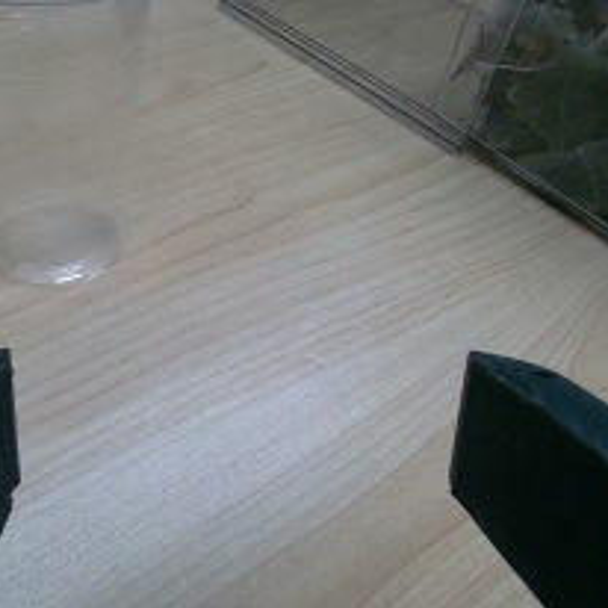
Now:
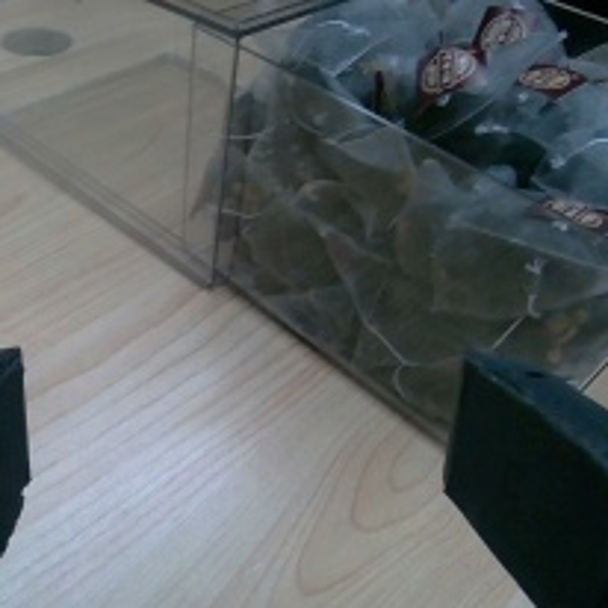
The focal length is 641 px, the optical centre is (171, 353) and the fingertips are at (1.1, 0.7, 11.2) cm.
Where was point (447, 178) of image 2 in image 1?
out of view
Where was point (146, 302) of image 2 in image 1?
[390, 158]
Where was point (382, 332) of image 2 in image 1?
out of view
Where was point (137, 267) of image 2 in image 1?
[378, 129]
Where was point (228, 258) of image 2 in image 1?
[482, 124]
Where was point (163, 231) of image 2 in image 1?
[411, 102]
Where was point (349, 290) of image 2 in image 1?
out of view
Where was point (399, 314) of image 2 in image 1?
out of view
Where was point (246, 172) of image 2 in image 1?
[537, 21]
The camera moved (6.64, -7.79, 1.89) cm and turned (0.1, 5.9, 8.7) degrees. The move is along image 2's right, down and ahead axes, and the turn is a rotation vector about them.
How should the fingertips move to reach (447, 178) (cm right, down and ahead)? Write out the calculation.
Same point in image 1: out of view, so can't triangulate
Depth ≈ 18.0 cm
Right of the camera = (x - centre x) · depth / focal length = (447 - 171) · 18.0 / 641 = 7.8 cm
Down from the camera = (y - centre y) · depth / focal length = (178 - 353) · 18.0 / 641 = -4.9 cm
Offset = (right, down, depth) - fingertips = (7.8, -4.9, 18.0) - (1.1, 0.7, 11.2) = (6.7, -5.6, 6.8) cm
Between the fingers? no
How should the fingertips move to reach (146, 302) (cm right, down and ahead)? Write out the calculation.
Same point in image 1: (390, 158)
Lens distortion: small
Corrected for the turn = (390, 158) rotated by (-0.1, -5.9, -8.7) degrees = (288, 139)
Parallax in y = 139 - 302 = -163 px
Pixels from centre = 139 - 353 = -214 px
Depth = (focal length · move down - pixels from centre · move ahead) / parallax = (641 · (-7.79) - (-214) · 1.89) / (-163) = (-4993.39 - (-404.46)) / (-163) = -4588.93 / (-163) = 28.2 cm
Right of the camera = (x - centre x) · depth / focal length = (146 - 171) · 28.2 / 641 = -1.1 cm
Down from the camera = (y - centre y) · depth / focal length = (302 - 353) · 28.2 / 641 = -2.2 cm
Offset = (right, down, depth) - fingertips = (-1.1, -2.2, 28.2) - (1.1, 0.7, 11.2) = (-2.2, -2.9, 17.0) cm
Between the fingers? no
